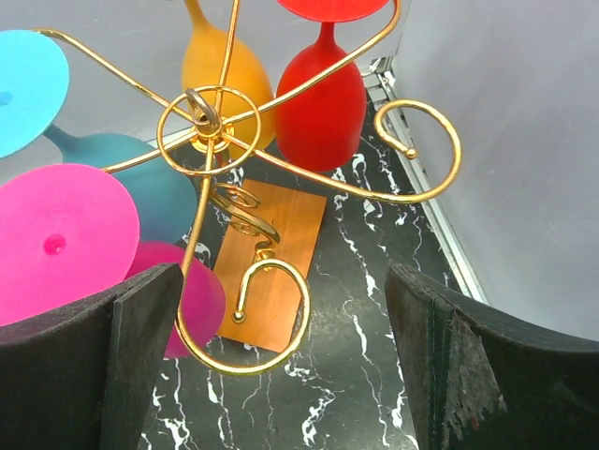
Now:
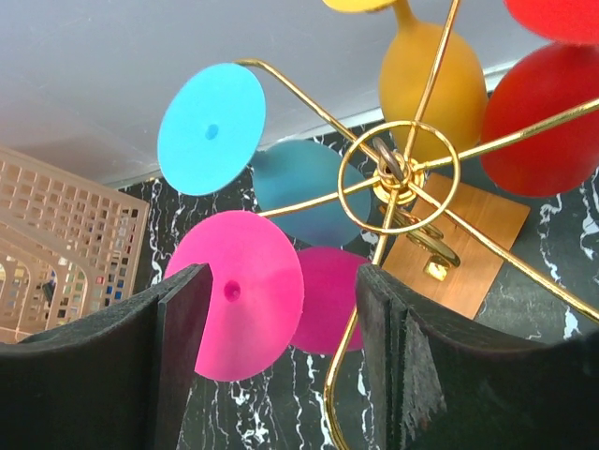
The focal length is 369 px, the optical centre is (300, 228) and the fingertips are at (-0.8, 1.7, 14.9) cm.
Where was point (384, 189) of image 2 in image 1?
[201, 142]
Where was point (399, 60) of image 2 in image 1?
[198, 56]
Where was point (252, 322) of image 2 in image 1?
[81, 273]
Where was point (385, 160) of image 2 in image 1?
[200, 107]
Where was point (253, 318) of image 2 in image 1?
[82, 269]
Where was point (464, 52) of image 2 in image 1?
[249, 54]
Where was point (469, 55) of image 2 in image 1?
[253, 58]
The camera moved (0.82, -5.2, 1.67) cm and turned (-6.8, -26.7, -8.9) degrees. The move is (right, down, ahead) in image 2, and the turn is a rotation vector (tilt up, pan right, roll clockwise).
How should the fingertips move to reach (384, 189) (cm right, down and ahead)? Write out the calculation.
In image 1: (201, 142)
Lens distortion: small
With the camera's turn undone = (201, 142) rotated by (6.8, 26.7, 8.9) degrees = (394, 93)
Parallax in y = 93 − 189 = -96 px
Pixels from centre = 93 − 228 = -135 px
Depth = (focal length × move down − pixels from centre × move ahead) ÷ parallax = (369 × (-5.2) − (-135) × 1.67) ÷ (-96) = (-1918.8 − (-225.45)) ÷ (-96) = -1693.35 ÷ (-96) = 17.6 cm
Right of the camera = (x − centre x) × depth ÷ focal length = (384 − 300) × 17.6 ÷ 369 = 4.0 cm
Down from the camera = (y − centre y) × depth ÷ focal length = (189 − 228) × 17.6 ÷ 369 = -1.9 cm
Offset = (right, down, depth) − fingertips = (4.0, -1.9, 17.6) − (-0.8, 1.7, 14.9) = (4.8, -3.6, 2.7) cm
Would the fingertips close on that exact spot? no
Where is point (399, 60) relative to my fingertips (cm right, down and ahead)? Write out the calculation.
In image 1: (198, 56)
Lens distortion: small
With the camera's turn undone = (198, 56) rotated by (6.8, 26.7, 8.9) degrees = (406, -2)
Parallax in y = -2 − 60 = -62 px
Pixels from centre = -2 − 228 = -230 px
Depth = (focal length × move down − pixels from centre × move ahead) ÷ parallax = (369 × (-5.2) − (-230) × 1.67) ÷ (-62) = (-1918.8 − (-384.1)) ÷ (-62) = -1534.7 ÷ (-62) = 24.8 cm
Right of the camera = (x − centre x) × depth ÷ focal length = (399 − 300) × 24.8 ÷ 369 = 6.7 cm
Down from the camera = (y − centre y) × depth ÷ focal length = (60 − 228) × 24.8 ÷ 369 = -11.3 cm
Offset = (right, down, depth) − fingertips = (6.7, -11.3, 24.8) − (-0.8, 1.7, 14.9) = (7.5, -13.0, 9.9) cm
Would the fingertips close on that exact spot? no
